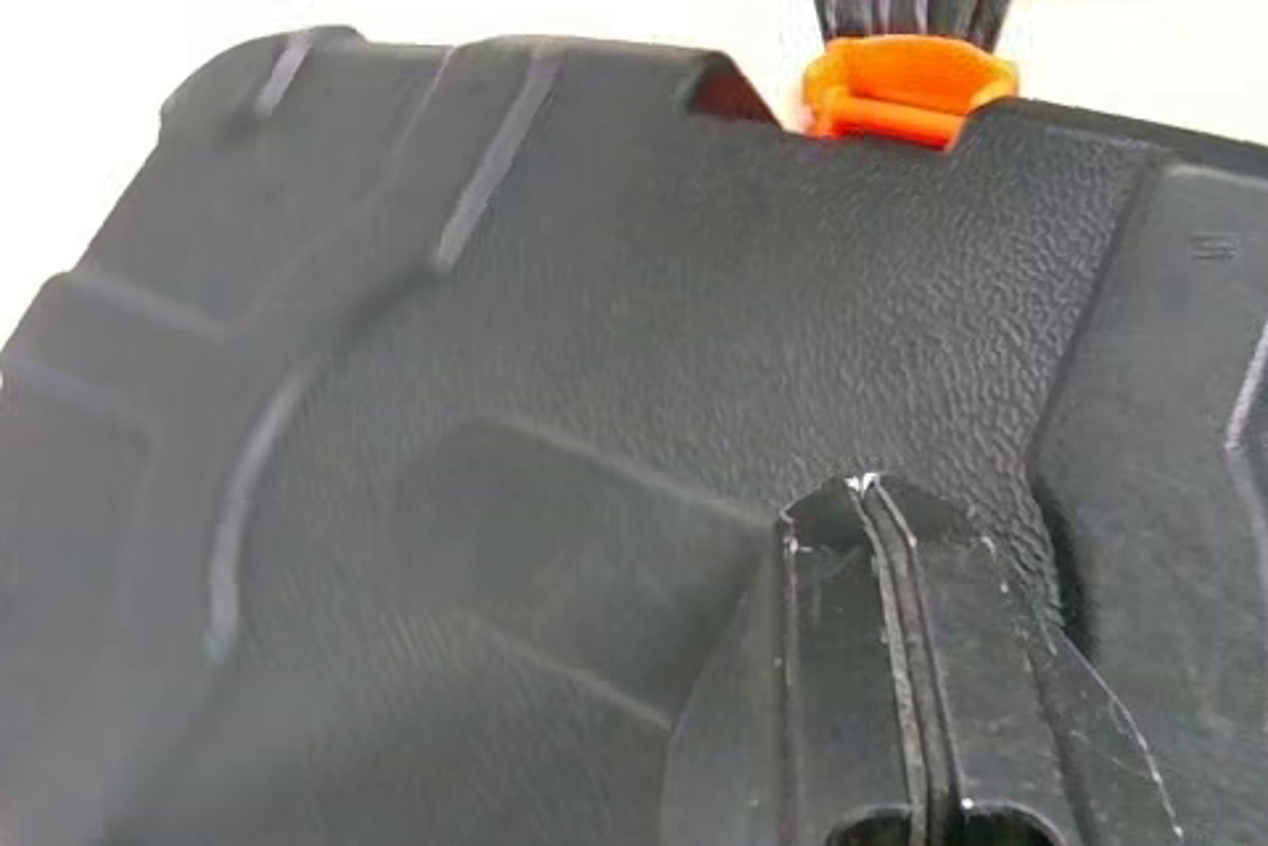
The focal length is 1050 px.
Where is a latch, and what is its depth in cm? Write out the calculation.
Position in the image: (907, 85)
Edges: (802, 79), (999, 97)
Apparent span = √((999 − 802)² + (97 − 79)²) = 198 px
Actual span ≈ 2.6 cm
Depth = focal length × actual span ÷ apparent span = 1050 × 2.6 ÷ 198 = 13.8 cm
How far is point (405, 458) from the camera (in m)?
0.14
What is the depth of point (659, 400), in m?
0.13
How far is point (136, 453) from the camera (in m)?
0.16
